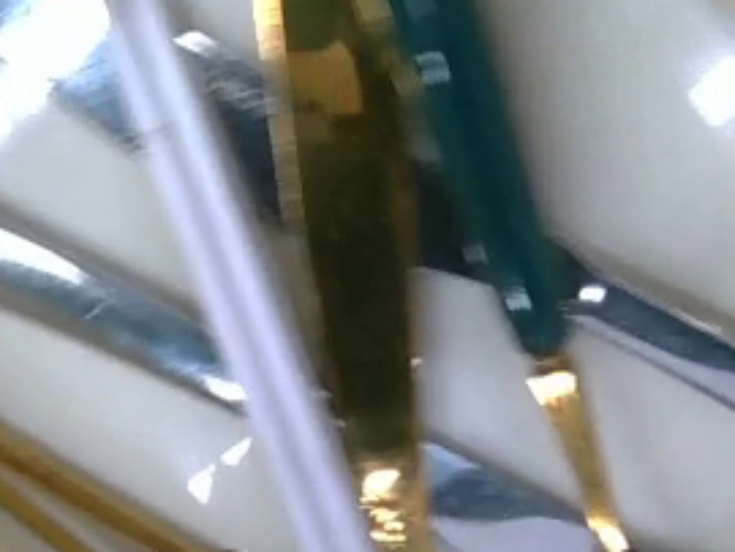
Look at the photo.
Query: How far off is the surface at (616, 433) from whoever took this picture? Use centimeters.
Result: ~19.5 centimeters
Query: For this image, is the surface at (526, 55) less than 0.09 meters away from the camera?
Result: No
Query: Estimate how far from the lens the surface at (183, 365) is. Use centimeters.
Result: ~18.6 centimeters
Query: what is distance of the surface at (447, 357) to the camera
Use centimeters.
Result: ~18.9 centimeters
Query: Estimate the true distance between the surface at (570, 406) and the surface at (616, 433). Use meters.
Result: ~0.014 meters
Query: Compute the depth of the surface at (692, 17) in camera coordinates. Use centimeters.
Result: ~17.4 centimeters
